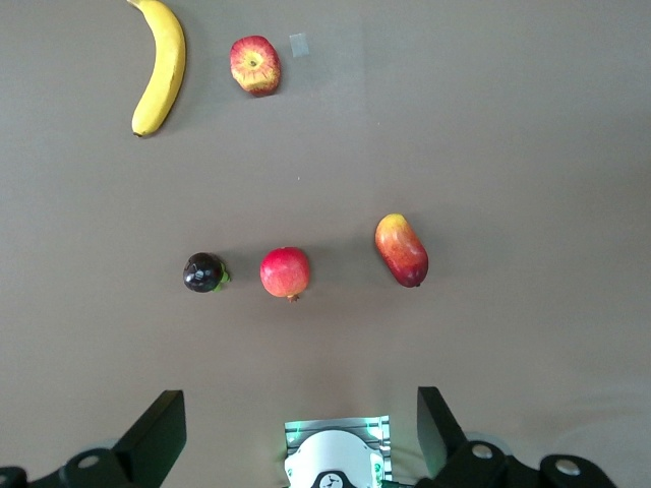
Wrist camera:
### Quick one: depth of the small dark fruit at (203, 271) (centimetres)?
Its depth is about 60.1 centimetres.

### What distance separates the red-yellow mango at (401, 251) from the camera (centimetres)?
Its depth is about 59.5 centimetres.

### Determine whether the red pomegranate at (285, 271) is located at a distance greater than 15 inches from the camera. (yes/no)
Yes.

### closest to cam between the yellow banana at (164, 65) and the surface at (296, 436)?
It's the yellow banana at (164, 65).

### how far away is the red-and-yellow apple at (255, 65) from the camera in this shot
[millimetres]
About 525 millimetres.

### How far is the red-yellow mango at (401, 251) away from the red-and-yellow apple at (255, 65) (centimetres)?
I get 33.2 centimetres.

